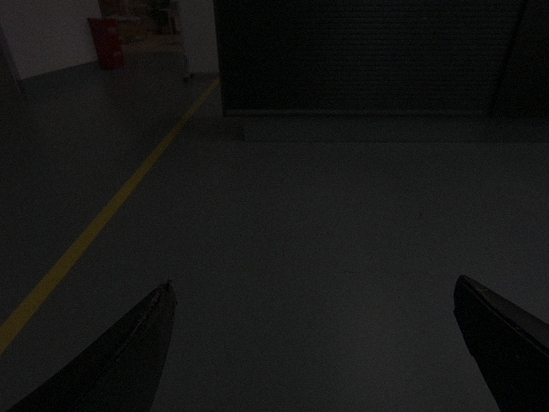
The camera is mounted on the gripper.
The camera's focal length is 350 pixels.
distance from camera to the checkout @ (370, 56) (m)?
Around 1.56m.

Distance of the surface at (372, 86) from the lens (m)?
About 1.63m from the camera.

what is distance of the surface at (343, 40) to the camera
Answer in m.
The surface at (343, 40) sits about 1.53m away.

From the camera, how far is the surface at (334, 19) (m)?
1.49m or so.

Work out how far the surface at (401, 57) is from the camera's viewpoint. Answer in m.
1.57m or so.

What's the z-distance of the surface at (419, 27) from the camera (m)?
1.50m.

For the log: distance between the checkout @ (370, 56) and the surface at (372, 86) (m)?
Best guess: 0.14m.

